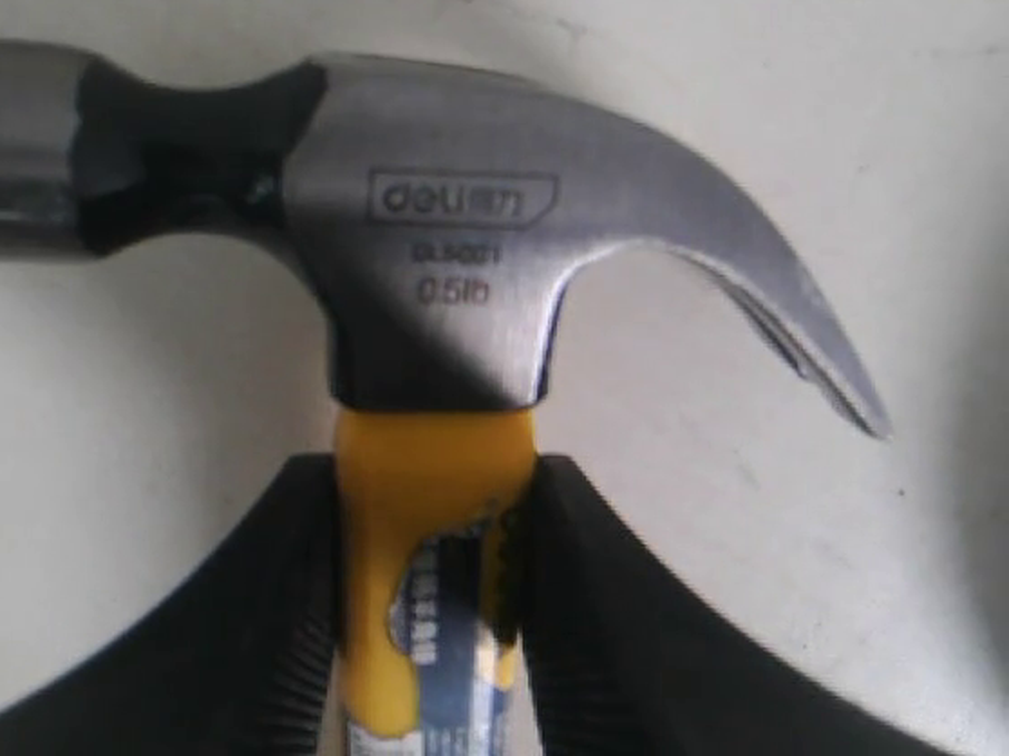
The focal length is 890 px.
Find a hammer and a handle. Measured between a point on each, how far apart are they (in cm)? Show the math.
Hammer: pixel (436, 199), depth ≈ 8.6 cm
Handle: pixel (433, 485), depth ≈ 9.7 cm
Gap across the image ≈ 3.0 cm
Depth gap = 9.7 − 8.6 = 1.1 cm
Distance = √(gap across the image² + depth gap²) = √(3.0² + 1.1²) = 3.2 cm
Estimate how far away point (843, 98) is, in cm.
12.5
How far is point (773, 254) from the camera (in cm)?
10.2
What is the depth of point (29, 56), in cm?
8.4
